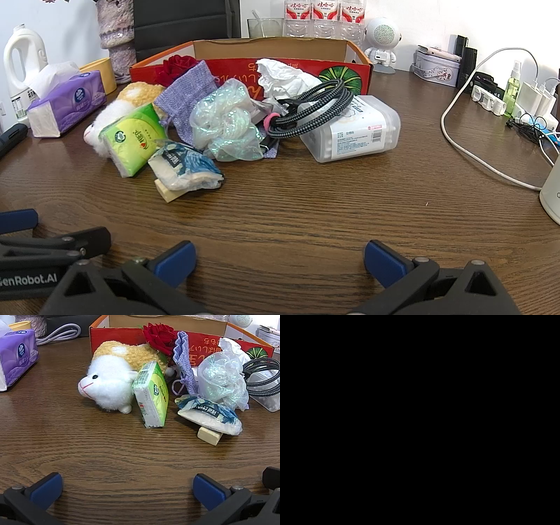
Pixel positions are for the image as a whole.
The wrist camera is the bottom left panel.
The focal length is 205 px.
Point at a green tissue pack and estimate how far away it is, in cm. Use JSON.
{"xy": [151, 396], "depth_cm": 18.8}
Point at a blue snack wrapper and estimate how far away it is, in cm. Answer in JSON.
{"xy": [209, 412], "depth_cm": 19.2}
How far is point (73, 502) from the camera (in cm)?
14.0
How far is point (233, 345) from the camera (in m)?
0.26
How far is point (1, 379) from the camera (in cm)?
26.0
